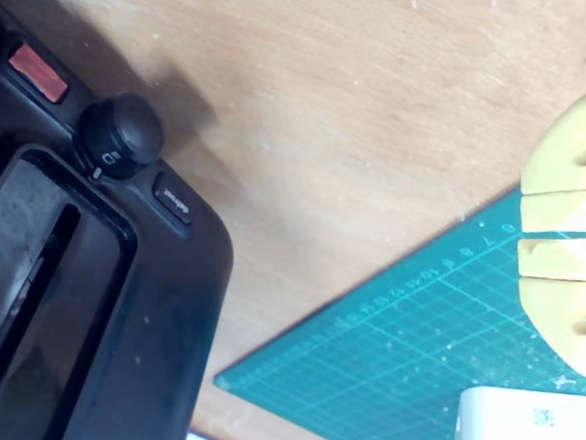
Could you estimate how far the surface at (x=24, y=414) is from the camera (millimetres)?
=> 214 mm
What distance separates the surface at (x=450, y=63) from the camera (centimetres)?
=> 29.6 cm
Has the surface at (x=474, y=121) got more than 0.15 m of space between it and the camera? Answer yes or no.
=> yes
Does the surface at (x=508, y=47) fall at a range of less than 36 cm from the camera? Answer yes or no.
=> yes
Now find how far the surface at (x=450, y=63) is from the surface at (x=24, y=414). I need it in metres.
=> 0.244 m
